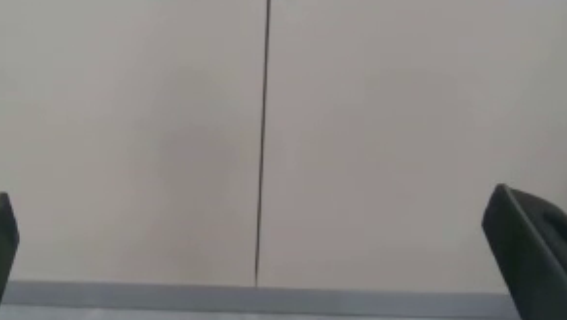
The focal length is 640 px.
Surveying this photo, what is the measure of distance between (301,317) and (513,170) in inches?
15.44

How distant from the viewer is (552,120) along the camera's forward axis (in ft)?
2.441

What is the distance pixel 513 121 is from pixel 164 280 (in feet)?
1.590

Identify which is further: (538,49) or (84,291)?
(84,291)

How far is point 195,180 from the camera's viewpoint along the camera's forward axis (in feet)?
2.532

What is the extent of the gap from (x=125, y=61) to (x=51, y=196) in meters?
0.215

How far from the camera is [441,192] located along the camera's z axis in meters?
0.802

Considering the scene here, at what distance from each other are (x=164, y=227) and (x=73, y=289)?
24.1 cm

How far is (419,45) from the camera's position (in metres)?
0.683

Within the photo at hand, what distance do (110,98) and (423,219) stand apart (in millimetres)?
417

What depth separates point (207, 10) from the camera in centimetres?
64.6

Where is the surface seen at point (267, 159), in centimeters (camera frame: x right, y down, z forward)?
(-2.1, 0.0, 76.1)

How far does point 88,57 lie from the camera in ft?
2.179

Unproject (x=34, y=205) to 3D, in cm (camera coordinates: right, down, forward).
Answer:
(-31.8, 5.7, 77.6)

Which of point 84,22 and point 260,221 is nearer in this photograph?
point 84,22

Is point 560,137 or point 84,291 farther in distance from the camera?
point 84,291

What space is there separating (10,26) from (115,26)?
10.8cm

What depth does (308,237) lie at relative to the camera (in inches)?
33.17

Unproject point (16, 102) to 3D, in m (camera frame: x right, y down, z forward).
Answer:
(-0.298, -0.065, 0.687)

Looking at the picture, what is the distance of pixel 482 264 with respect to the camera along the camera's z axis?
88.2 cm

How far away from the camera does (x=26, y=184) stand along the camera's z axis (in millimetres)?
755
